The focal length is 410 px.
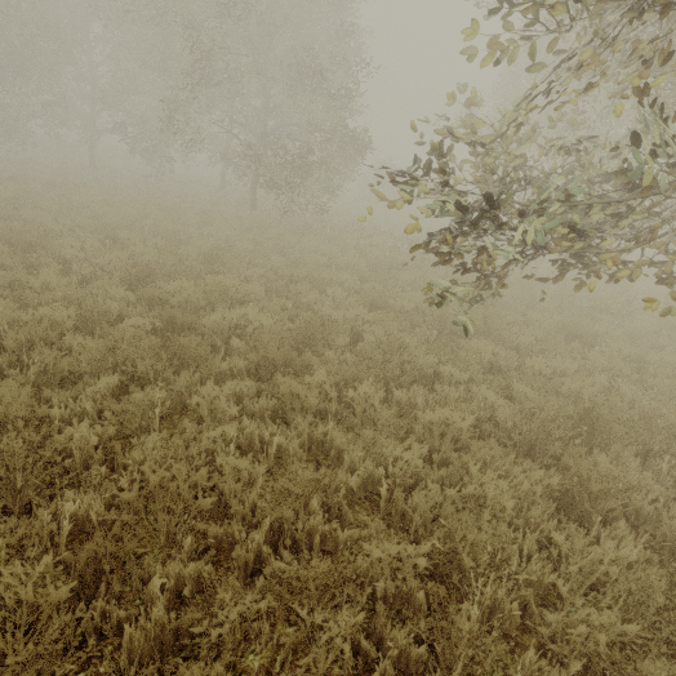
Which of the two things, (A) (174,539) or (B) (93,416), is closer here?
(A) (174,539)

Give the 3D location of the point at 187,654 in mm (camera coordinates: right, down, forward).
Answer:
(-995, 2075, 2776)

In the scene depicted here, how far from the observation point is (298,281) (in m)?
9.66

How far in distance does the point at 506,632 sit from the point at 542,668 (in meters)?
0.53

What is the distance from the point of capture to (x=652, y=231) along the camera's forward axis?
14.4ft

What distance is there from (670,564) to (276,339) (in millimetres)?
4782

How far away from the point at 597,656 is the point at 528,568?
0.62 meters

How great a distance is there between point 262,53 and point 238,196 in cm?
713

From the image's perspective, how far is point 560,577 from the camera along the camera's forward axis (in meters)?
3.72

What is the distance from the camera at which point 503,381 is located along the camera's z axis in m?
6.70

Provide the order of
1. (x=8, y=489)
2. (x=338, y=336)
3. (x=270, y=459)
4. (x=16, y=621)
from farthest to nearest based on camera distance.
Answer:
(x=338, y=336) → (x=270, y=459) → (x=8, y=489) → (x=16, y=621)

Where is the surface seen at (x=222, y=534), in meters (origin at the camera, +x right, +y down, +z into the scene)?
(-0.97, 1.63, 3.48)

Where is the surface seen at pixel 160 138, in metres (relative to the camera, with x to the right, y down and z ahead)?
(-9.88, -11.10, 22.06)

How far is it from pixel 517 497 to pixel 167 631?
3136 millimetres

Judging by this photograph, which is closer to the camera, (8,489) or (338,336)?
(8,489)

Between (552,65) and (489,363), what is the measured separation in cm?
1753

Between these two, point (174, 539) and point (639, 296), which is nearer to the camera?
point (174, 539)

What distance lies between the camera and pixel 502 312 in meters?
9.63

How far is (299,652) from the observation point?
2.91 metres

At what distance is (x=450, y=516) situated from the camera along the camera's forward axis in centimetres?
347

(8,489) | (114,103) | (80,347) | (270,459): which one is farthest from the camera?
(114,103)

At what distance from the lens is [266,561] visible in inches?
131

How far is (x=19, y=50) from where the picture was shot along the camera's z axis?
17.7 m
